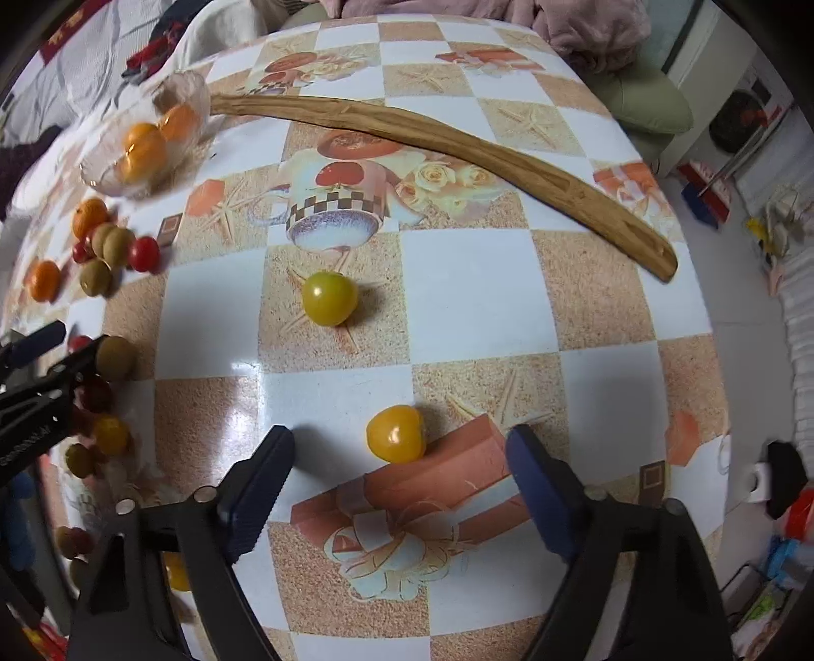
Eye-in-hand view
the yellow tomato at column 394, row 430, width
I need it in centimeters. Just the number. 2.0
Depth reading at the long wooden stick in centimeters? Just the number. 13.8
